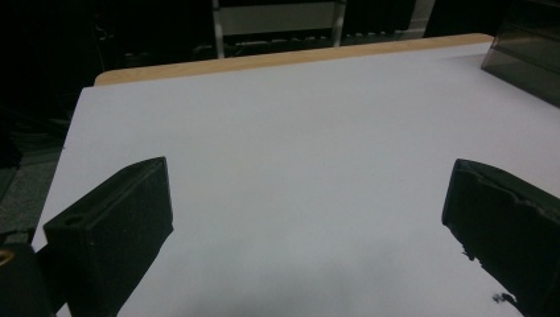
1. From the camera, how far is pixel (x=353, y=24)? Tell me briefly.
2347 mm or so.
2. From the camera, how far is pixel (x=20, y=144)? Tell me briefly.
1268 mm or so.
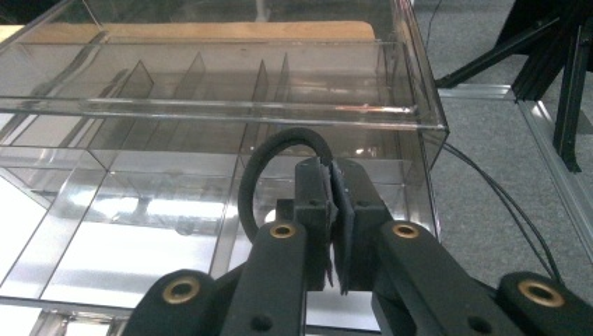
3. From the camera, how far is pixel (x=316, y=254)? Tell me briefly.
80 mm or so.
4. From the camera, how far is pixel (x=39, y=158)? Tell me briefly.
161 mm or so.
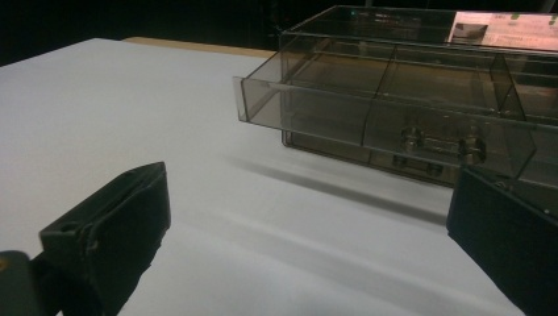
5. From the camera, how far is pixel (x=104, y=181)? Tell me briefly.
245 mm or so.
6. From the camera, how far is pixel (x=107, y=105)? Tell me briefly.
360 mm or so.
